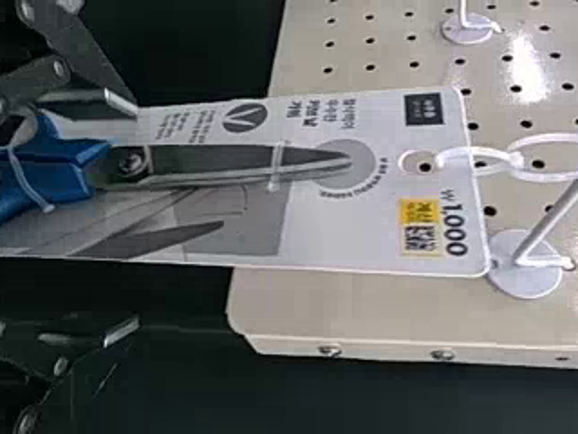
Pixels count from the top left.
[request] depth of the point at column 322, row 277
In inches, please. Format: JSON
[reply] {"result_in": 7.3}
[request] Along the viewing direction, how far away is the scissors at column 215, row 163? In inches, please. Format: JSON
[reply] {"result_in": 4.9}
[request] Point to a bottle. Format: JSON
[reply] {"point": null}
